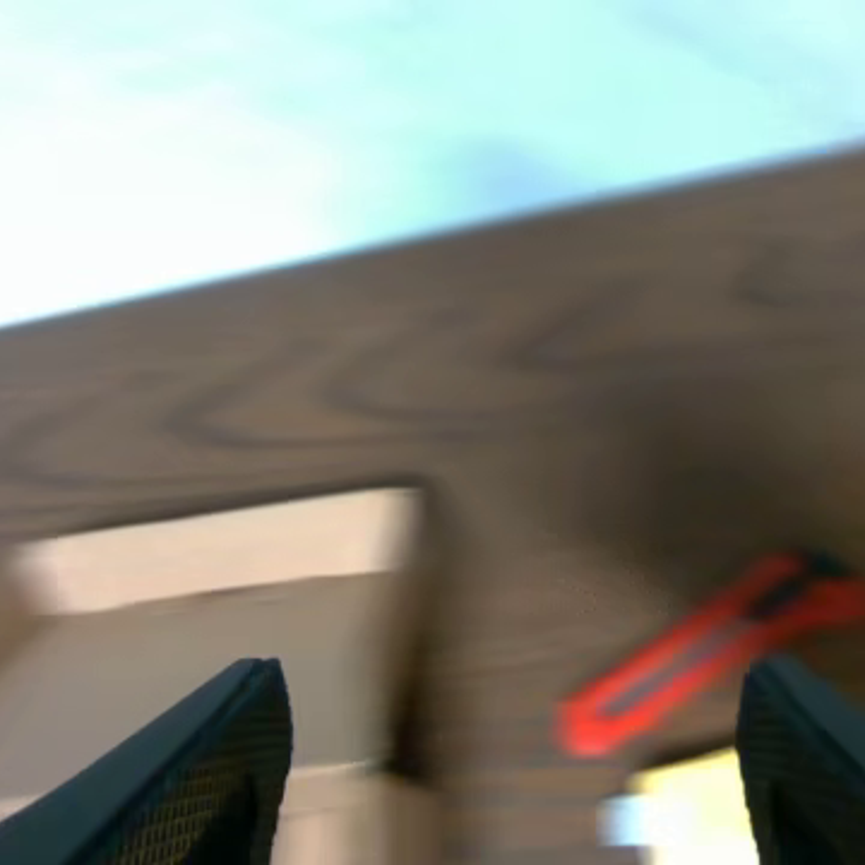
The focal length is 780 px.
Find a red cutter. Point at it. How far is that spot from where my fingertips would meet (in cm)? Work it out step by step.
Where the fingertips would meet: pixel (510, 715), depth ~ 9.5 cm
Red cutter: pixel (794, 597), depth ~ 35.5 cm
Forward = object depth - fingertip depth = 35.5 - 9.5 = 26.0 cm
Right of the fingertips ~ 12.9 cm
Down from the fingertips ~ 4.2 cm
Straight-line distance = sqrt(forward**2 + right**2 + down**2) = sqrt(26.0**2 + 12.9**2 + 4.2**2) = 29.3 cm
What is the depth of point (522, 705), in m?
0.35
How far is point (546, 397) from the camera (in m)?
0.43
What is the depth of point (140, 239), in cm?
48.7
